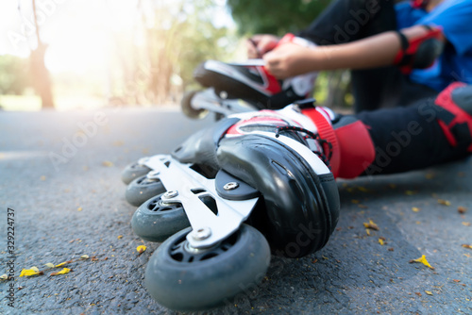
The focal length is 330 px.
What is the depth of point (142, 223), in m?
0.298
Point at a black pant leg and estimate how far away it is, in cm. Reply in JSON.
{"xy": [409, 139], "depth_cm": 47.3}
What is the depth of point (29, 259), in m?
0.319
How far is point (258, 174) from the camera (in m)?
0.290
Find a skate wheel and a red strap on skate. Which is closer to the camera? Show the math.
Skate wheel: at (207, 270), depth ≈ 22.4 cm
Red strap on skate: at (326, 136), depth ≈ 39.0 cm
Depths: 22.4 < 39.0
Closer to the camera: skate wheel
